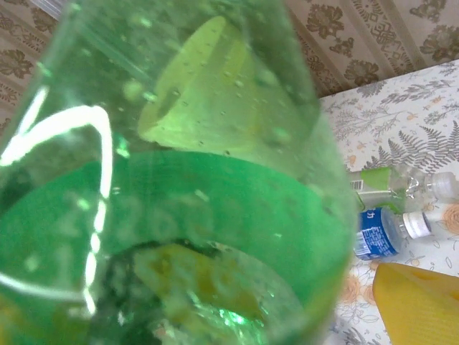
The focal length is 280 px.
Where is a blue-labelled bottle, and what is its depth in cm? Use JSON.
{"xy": [384, 229], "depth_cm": 33.9}
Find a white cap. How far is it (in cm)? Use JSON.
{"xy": [414, 221], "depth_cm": 33.1}
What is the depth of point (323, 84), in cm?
62.9
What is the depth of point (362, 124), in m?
0.523
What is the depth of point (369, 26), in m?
0.472
